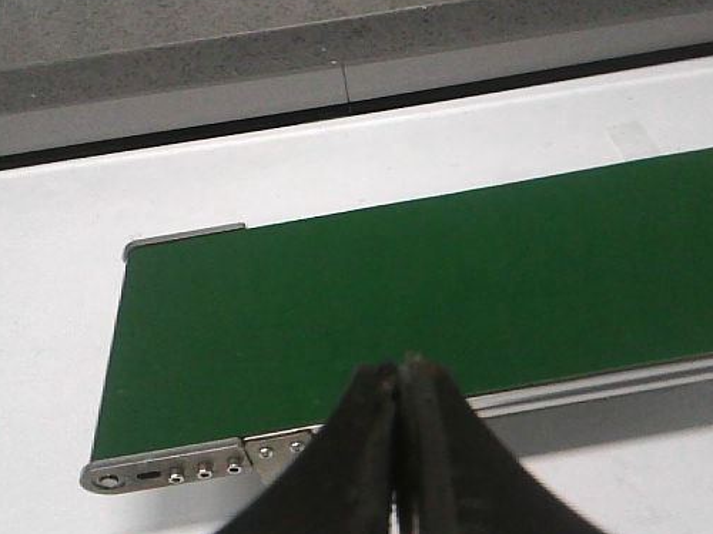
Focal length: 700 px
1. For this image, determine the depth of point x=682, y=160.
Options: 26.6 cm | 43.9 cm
43.9 cm
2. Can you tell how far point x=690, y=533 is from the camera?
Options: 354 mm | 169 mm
354 mm
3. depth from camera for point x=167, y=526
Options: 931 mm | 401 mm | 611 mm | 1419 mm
401 mm
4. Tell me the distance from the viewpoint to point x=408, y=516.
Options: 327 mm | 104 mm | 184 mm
104 mm
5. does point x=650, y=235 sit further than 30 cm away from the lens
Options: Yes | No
Yes
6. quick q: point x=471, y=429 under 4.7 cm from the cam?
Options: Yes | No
No
